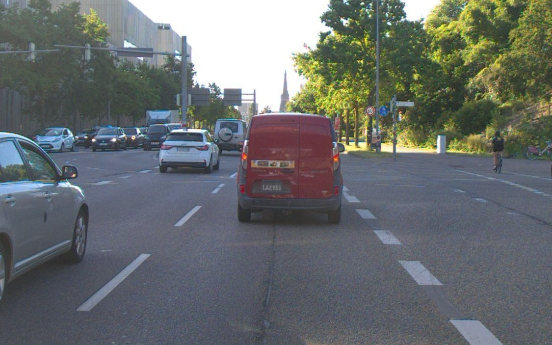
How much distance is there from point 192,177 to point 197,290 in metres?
15.3

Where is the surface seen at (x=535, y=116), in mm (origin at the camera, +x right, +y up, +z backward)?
(17462, 3607, -52805)

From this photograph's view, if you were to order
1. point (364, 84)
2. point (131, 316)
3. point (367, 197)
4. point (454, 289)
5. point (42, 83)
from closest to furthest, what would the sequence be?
point (131, 316) → point (454, 289) → point (367, 197) → point (364, 84) → point (42, 83)

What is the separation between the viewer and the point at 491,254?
32.8ft

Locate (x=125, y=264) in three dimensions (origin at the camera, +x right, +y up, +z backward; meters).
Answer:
(-1.67, -0.97, -8.92)

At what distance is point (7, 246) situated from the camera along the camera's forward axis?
660cm

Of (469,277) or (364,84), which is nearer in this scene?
(469,277)

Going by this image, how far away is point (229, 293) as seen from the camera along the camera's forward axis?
292 inches

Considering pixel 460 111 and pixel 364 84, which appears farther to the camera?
pixel 460 111

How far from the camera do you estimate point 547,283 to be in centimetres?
814

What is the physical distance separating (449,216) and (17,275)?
8.80 meters

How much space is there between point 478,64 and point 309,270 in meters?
66.4

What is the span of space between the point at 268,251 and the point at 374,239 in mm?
1812

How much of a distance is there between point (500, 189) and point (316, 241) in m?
10.3

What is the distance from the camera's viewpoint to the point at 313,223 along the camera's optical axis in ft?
42.3

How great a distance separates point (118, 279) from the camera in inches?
319

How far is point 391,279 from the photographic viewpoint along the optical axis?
26.8 ft

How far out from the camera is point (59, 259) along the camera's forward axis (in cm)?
851

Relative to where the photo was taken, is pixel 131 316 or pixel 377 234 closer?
pixel 131 316

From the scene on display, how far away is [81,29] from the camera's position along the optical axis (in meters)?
75.2

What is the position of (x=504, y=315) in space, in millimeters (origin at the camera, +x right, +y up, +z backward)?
(1936, -1159, -6728)

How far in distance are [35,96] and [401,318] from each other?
7307cm

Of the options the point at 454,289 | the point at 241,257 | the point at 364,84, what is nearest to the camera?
the point at 454,289
